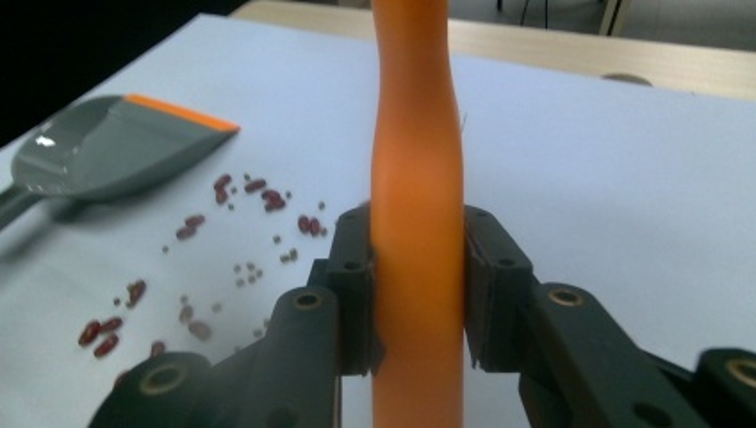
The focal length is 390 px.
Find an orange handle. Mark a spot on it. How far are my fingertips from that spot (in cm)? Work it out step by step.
Where the fingertips would meet: at (407, 235), depth: about 11.2 cm
Orange handle: at (416, 198), depth: about 8.8 cm
Forward = object depth - fingertip depth = 8.8 - 11.2 = -2.4 cm
Right of the fingertips: about 0.0 cm
Down from the fingertips: about -1.0 cm
Distance = sqrt(forward^2 + right^2 + down^2) = sqrt((-2.4)^2 + 0.0^2 + (-1.0)^2) = 2.6 cm
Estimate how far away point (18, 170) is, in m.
0.33
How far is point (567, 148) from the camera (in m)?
0.28
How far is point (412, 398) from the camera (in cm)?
8.8
